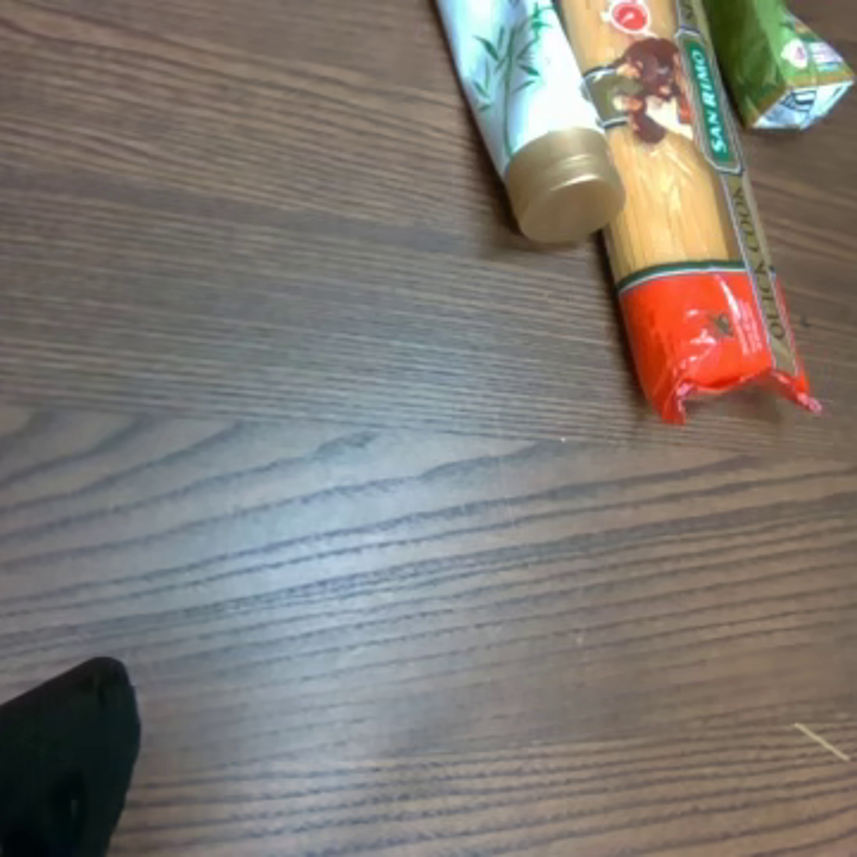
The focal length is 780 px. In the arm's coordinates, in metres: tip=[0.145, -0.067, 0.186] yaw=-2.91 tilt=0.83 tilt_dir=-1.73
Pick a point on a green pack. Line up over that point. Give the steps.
Green pack: at (791, 74)
Spot straight below the gripper: (308, 675)
Gap right in the image ≈ 0.204 m
Gap up in the image ≈ 0.290 m
Image right, in the arm's axes = (cos(yaw), sin(yaw)) = (cos(-2.91), sin(-2.91)) = (-0.973, -0.230)
Image up, in the arm's axes = (-sin(yaw), cos(yaw)) = (0.230, -0.973)
Move = gap right × image right + gap up × image up = 0.204 × (-0.973, -0.230) + 0.290 × (0.230, -0.973) = (-0.132, -0.329) m
New position = tip + move = (0.145, -0.067) + (-0.132, -0.329) = (0.013, -0.396) m
Length of the move = √((-0.132)² + (-0.329)²) = 0.354 m
Lined up before moving (within 0.02 m)? 0.354 ≥ 0.02, so no
